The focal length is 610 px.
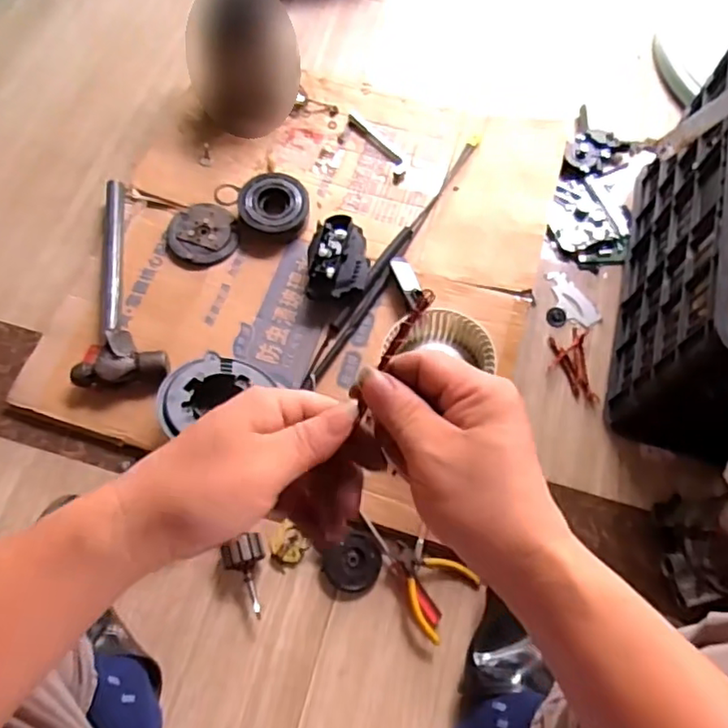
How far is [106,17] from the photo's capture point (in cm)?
113.3

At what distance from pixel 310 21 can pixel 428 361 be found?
1.05 m

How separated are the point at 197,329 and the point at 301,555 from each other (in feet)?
1.11

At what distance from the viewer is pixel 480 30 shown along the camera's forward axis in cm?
115.1

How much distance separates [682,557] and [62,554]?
2.323 feet

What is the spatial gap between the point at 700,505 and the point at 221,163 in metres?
0.84

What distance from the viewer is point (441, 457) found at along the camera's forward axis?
0.28 m

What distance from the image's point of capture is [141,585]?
73.7 cm

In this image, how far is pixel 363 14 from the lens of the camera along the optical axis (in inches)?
45.80

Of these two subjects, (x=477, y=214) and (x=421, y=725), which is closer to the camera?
(x=421, y=725)

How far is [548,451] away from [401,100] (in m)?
0.64

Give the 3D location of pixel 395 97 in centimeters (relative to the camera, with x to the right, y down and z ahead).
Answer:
(5.4, -45.9, 104.5)

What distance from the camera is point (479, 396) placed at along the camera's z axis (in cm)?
29.4

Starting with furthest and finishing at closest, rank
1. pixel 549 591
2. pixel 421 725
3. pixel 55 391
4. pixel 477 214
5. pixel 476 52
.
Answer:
1. pixel 476 52
2. pixel 477 214
3. pixel 55 391
4. pixel 421 725
5. pixel 549 591

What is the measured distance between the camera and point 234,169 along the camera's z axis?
38.50 inches

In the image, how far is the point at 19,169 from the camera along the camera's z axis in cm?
97.1

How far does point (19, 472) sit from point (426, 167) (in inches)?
29.08

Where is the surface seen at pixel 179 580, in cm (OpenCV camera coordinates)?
(-22.6, 26.4, 74.0)

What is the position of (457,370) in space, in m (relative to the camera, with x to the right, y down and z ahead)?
(0.047, 0.003, 0.303)

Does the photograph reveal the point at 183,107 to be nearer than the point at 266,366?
No

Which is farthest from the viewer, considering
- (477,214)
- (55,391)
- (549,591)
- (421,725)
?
(477,214)

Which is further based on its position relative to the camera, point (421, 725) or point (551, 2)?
point (551, 2)

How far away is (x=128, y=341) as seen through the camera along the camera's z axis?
812 mm
